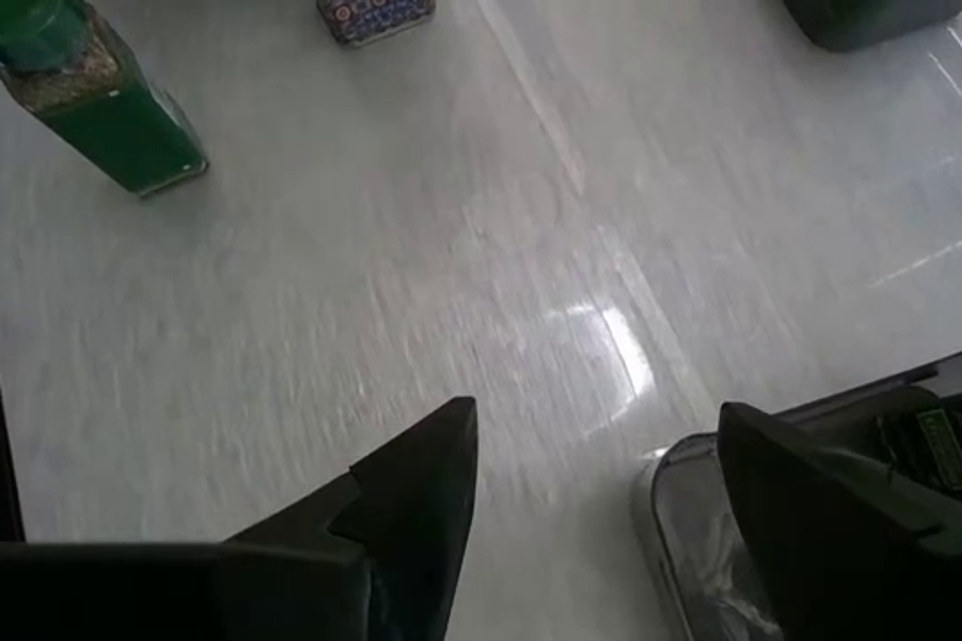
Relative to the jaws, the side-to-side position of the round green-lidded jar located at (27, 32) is 8in left.
